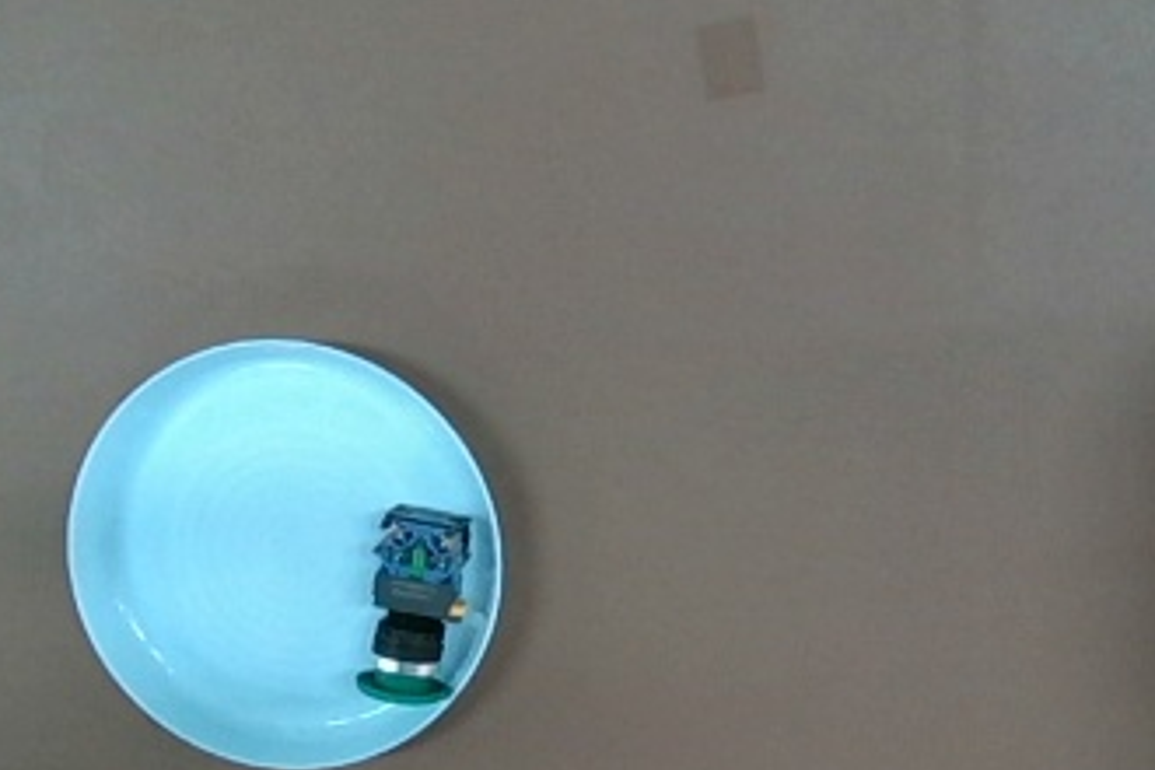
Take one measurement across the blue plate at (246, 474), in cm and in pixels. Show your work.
Physical size: about 18.3 cm
Edge pixels: (139, 702), (433, 408)
Size in the image = sqrt((433 - 139)^2 + (702 - 408)^2) = 416 px
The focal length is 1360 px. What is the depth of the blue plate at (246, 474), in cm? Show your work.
Distance from the camera = focal length * physical size / size in the image = 1360 * 18.3 / 416 = 59.8 cm
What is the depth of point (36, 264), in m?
0.569
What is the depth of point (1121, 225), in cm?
54.0
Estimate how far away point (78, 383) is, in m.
0.576
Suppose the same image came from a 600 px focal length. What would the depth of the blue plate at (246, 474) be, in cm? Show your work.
Distance from the camera = focal length * physical size / size in the image = 600 * 18.3 / 416 = 26.4 cm
